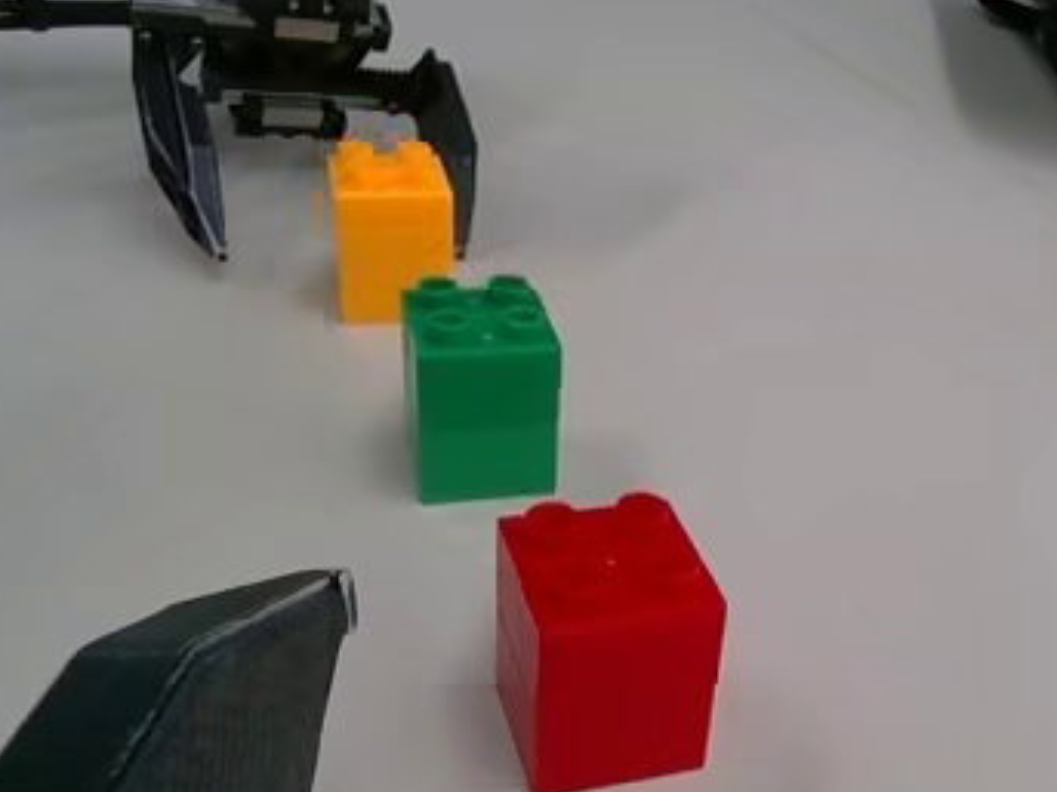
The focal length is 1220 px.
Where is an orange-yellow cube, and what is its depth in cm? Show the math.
Location: (392, 195)
Endpoints: (388, 150), (399, 322)
Size in pixels = √((399 − 388)² + (322 − 150)²) = 172 px
Real size ≈ 4.6 cm
Depth = focal length × real size / size in pixels = 1220 × 4.6 / 172 = 32.6 cm
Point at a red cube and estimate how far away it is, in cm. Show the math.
Location: (611, 605)
Endpoints: (597, 510), (626, 780)
Size in pixels = √((626 − 597)² + (780 − 510)²) = 272 px
Real size ≈ 4.7 cm
Depth = focal length × real size / size in pixels = 1220 × 4.7 / 272 = 21.1 cm
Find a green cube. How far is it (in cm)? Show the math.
Location: (482, 349)
Endpoints: (478, 292), (487, 498)
Size in pixels = √((487 − 478)² + (498 − 292)²) = 206 px
Real size ≈ 4.7 cm
Depth = focal length × real size / size in pixels = 1220 × 4.7 / 206 = 27.8 cm
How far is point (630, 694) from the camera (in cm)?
20.2
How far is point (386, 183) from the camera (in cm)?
32.1
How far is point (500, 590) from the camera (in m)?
0.214
